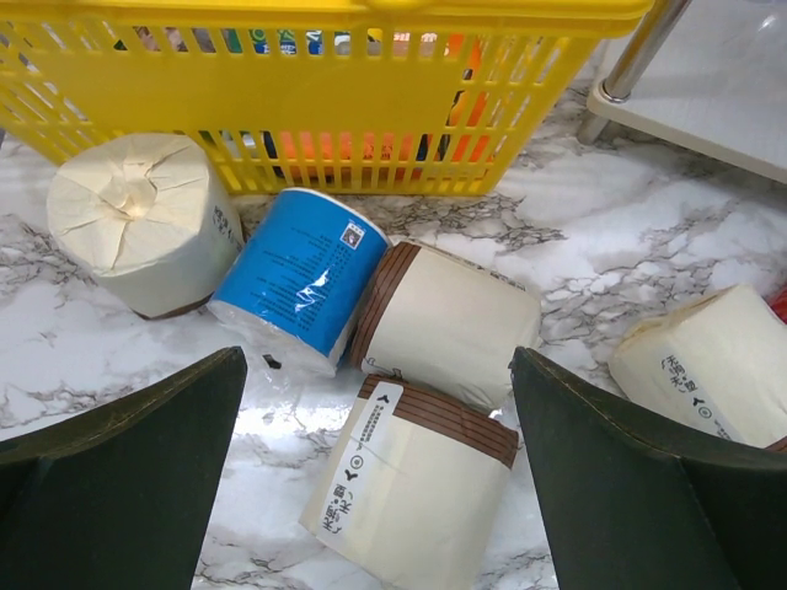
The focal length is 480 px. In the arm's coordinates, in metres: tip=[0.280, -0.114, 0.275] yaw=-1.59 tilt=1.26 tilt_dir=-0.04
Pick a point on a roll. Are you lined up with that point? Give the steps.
Roll: pixel (408, 494)
Spot straight below the gripper: (368, 427)
Offset right in the image ~ 0.024 m
Offset up in the image ~ -0.040 m
Image right, in the arm's axes = (cos(yaw), sin(yaw)) = (cos(-1.59), sin(-1.59)) = (-0.019, -1.000)
Image up, in the arm's axes = (-sin(yaw), cos(yaw)) = (1.000, -0.019)
Move = offset right * image right + offset up * image up = 0.024 * (-0.019, -1.000) + (-0.040) * (1.000, -0.019) = (-0.040, -0.023) m
New position = tip + move = (0.280, -0.114) + (-0.040, -0.023) = (0.240, -0.137) m
Length of the move = sqrt((-0.040)**2 + (-0.023)**2) = 0.046 m
Lined up (within 0.02 m)? 0.046 >= 0.02, so no
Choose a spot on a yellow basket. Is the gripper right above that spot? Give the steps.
Yellow basket: pixel (408, 97)
Spot straight below the gripper: (368, 427)
Offset right in the image ~ 0.021 m
Offset up in the image ~ 0.205 m
Image right, in the arm's axes = (cos(yaw), sin(yaw)) = (cos(-1.59), sin(-1.59)) = (-0.019, -1.000)
Image up, in the arm's axes = (-sin(yaw), cos(yaw)) = (1.000, -0.019)
Move = offset right * image right + offset up * image up = 0.021 * (-0.019, -1.000) + 0.205 * (1.000, -0.019) = (0.205, -0.025) m
New position = tip + move = (0.280, -0.114) + (0.205, -0.025) = (0.485, -0.139) m
Length of the move = sqrt(0.205**2 + (-0.025)**2) = 0.207 m
Lined up (within 0.02 m)? 0.207 >= 0.02, so no
